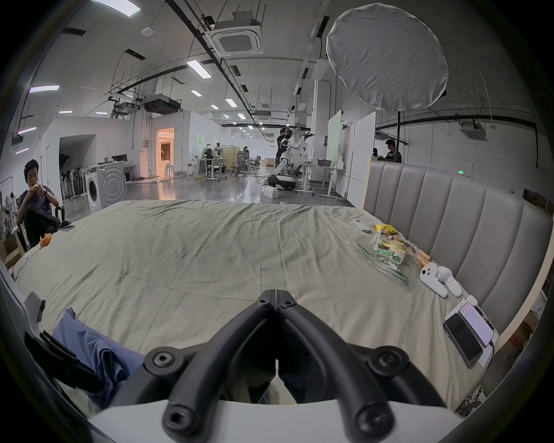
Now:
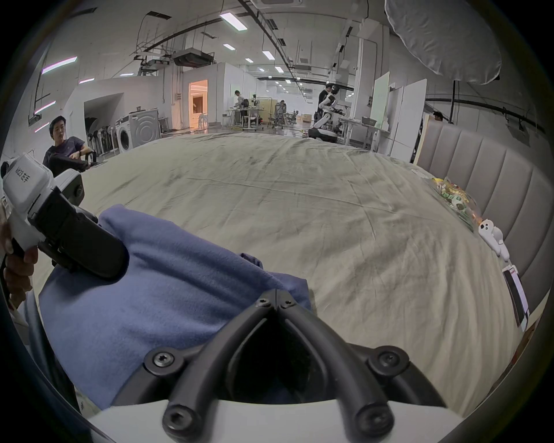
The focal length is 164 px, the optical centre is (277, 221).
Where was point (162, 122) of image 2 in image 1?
[130, 169]
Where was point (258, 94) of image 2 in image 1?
[223, 141]
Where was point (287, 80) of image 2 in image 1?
[250, 126]
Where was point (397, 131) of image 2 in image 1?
[352, 168]
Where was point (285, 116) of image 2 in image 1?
[248, 162]
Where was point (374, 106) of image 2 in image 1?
[329, 146]
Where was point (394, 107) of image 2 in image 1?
[347, 144]
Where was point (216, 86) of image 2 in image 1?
[182, 134]
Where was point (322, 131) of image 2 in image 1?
[280, 177]
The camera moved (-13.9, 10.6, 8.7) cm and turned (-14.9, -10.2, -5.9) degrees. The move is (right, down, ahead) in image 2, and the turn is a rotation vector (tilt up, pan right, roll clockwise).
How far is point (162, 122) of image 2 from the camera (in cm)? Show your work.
Match in image 1: (130, 169)
Lens distortion: too large to triangulate
Depth by eye ~ 512.1 cm
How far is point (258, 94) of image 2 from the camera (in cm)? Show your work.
Match in image 1: (223, 141)
Lens distortion: too large to triangulate
Depth by eye ~ 564.3 cm
